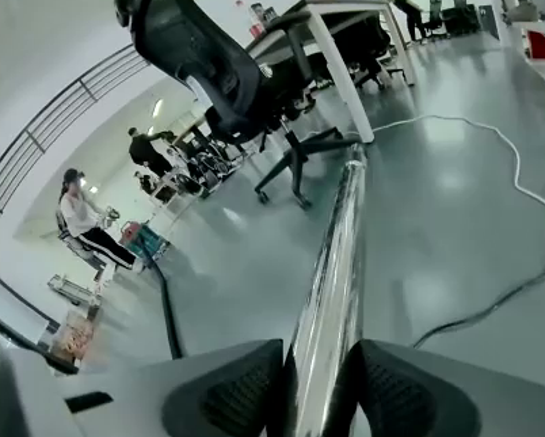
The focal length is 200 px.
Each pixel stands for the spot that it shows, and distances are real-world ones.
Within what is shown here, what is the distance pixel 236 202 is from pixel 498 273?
1.56 metres

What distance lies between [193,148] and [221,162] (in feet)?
7.19

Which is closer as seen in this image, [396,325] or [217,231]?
[396,325]

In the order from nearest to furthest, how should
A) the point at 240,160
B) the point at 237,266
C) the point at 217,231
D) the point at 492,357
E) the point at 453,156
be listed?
the point at 492,357, the point at 453,156, the point at 237,266, the point at 217,231, the point at 240,160

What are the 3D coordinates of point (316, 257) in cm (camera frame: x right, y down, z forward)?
(14.6, 13.0, 67.1)

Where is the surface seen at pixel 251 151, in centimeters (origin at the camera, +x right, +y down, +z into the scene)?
(-29.2, -89.2, 276.0)

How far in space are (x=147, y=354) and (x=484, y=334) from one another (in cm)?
146.4

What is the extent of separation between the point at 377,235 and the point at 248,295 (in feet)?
1.70

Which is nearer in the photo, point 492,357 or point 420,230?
point 492,357

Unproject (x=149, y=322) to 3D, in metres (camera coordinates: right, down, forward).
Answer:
(-0.844, 0.652, 1.215)

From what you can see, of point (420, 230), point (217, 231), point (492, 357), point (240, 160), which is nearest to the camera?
point (492, 357)

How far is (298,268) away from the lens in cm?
69.0

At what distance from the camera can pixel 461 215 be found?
1.383 ft

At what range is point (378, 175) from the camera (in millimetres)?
773

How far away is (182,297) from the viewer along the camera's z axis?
112.5 cm

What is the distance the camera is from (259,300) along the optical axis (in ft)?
2.30

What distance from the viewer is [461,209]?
16.95 inches

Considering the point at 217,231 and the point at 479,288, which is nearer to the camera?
the point at 479,288

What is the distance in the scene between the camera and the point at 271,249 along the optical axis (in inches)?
34.33

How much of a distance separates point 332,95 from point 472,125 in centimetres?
235.7

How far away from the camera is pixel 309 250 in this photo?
2.363 ft

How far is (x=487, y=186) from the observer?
411 mm

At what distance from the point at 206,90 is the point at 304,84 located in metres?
0.38
